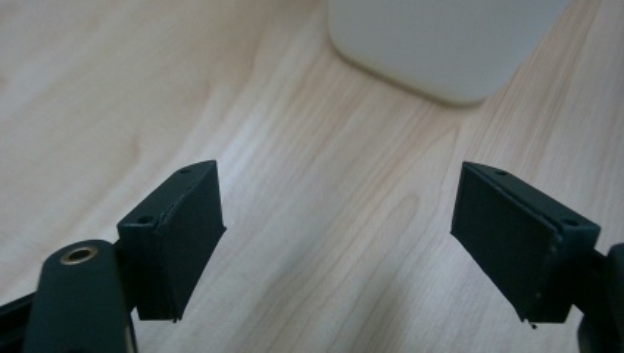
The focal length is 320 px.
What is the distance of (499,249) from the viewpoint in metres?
0.08

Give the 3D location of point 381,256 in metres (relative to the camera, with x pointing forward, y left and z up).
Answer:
(0.132, -0.029, -0.033)

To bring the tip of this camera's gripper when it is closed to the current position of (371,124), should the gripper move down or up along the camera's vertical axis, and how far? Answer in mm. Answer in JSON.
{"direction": "up", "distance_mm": 35}

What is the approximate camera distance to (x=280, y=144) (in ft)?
0.52

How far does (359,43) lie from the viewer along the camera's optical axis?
187mm

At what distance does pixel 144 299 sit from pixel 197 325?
0.06 meters

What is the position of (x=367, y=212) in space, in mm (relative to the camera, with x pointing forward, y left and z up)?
(142, -24, -16)

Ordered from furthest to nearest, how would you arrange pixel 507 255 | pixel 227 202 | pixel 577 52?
pixel 577 52 > pixel 227 202 > pixel 507 255

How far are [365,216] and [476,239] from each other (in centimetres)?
5.7

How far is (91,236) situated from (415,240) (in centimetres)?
13.9

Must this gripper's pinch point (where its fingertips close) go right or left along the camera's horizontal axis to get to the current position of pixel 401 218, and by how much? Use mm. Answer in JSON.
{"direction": "right", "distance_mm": 29}

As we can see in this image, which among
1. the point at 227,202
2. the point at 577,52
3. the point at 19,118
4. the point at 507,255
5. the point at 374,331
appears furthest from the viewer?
the point at 577,52

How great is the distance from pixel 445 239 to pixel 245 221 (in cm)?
8.7

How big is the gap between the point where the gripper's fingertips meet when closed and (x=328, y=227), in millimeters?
29

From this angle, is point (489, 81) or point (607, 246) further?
point (489, 81)

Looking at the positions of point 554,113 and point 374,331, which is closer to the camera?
point 374,331

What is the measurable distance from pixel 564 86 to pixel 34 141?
28.7 cm

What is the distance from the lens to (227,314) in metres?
0.12

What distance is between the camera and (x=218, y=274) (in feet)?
0.42

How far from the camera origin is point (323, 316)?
0.397 feet

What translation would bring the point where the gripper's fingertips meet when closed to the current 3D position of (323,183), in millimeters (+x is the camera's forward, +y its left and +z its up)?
(36, 5, 5)

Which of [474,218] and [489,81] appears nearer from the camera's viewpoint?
[474,218]

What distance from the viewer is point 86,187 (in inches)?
5.83

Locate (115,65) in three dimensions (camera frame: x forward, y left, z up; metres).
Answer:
(0.189, 0.117, 0.066)

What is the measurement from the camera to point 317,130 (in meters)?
0.16

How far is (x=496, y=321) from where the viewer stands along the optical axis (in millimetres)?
120

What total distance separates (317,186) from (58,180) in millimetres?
123
